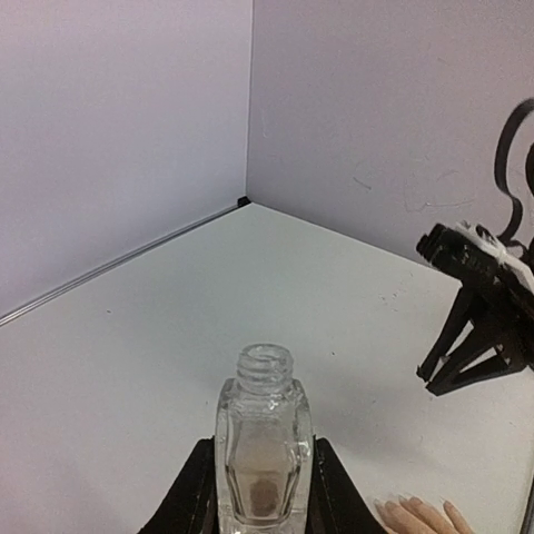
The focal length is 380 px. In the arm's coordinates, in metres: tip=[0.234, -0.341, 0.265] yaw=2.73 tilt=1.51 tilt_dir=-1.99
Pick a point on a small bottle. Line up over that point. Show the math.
Small bottle: at (265, 431)
Where the gripper would land: (267, 451)
Gap right in the picture ~ -0.002 m
Gap up in the picture ~ -0.008 m, ignoring height (the point only appears above the landing spot because of the viewpoint)
Picture right, in the arm's axes = (cos(yaw), sin(yaw)) = (cos(2.73), sin(2.73)) = (-0.916, 0.400)
Picture up, in the arm's axes = (-sin(yaw), cos(yaw)) = (-0.400, -0.916)
Move = gap right * picture right + gap up * picture up = -0.002 * (-0.916, 0.400) + (-0.008) * (-0.400, -0.916) = (0.005, 0.007) m
New position = tip + move = (0.234, -0.341) + (0.005, 0.007) = (0.239, -0.334) m
Length of the move = sqrt(0.005**2 + 0.007**2) = 0.009 m
Lined up to begin with (within 0.02 m)? 0.009 < 0.02, so yes
